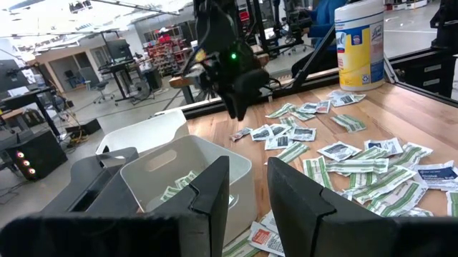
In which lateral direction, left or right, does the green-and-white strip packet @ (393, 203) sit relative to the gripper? right
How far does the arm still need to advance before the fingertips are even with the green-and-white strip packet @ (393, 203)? 13.6 centimeters
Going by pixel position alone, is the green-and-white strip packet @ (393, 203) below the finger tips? yes
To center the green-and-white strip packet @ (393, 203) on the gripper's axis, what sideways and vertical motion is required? 18.8 centimeters right and 12.3 centimeters down
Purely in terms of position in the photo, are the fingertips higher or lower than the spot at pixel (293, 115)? lower
